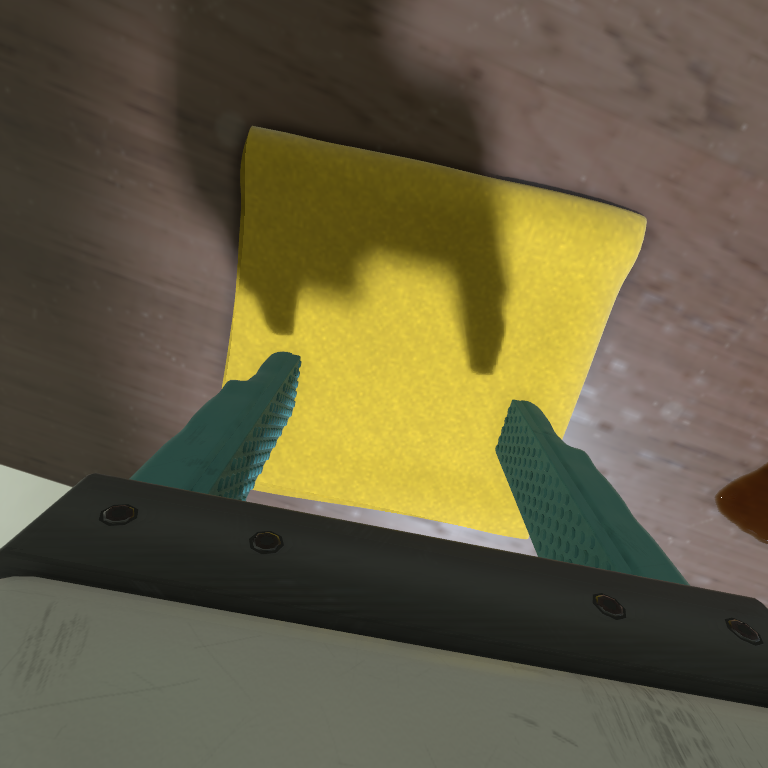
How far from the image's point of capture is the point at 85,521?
0.06m

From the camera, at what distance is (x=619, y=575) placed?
0.07 metres

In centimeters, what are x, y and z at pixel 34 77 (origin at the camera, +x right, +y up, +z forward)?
(-14.2, 12.5, 19.1)

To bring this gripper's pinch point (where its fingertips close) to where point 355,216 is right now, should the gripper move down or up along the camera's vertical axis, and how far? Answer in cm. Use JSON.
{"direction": "up", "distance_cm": 7.8}

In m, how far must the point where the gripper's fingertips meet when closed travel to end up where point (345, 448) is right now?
0.06

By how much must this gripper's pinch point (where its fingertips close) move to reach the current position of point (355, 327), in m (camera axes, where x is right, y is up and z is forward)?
(-0.020, 0.034, 0.032)

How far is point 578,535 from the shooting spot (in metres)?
0.11

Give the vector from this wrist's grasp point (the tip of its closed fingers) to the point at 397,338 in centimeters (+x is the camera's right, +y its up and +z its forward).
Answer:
(0.0, 2.9, 3.3)

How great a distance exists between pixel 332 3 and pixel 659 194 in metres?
0.15

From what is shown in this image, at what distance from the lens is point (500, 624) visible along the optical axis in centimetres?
6.1

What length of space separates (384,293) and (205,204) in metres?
0.09

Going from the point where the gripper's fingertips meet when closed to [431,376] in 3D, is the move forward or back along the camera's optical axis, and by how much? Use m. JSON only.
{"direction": "forward", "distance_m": 0.039}

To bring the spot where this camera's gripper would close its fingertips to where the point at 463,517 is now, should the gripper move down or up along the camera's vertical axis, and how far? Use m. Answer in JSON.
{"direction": "down", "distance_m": 0.062}

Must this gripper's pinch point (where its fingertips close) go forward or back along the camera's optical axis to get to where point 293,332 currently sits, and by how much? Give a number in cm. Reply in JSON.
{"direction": "forward", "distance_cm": 3.3}

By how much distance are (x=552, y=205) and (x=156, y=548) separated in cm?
18.9

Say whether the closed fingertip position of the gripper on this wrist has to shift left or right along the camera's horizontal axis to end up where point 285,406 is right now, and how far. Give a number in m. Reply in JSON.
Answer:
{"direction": "left", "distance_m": 0.042}

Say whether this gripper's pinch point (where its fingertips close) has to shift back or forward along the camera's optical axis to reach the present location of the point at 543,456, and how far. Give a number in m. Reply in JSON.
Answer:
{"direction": "back", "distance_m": 0.043}

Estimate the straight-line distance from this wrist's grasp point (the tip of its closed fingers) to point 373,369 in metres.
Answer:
0.04

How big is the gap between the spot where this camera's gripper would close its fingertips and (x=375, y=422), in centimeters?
5.1

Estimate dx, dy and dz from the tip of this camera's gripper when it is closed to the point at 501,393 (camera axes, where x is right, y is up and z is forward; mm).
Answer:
(50, 4, 41)
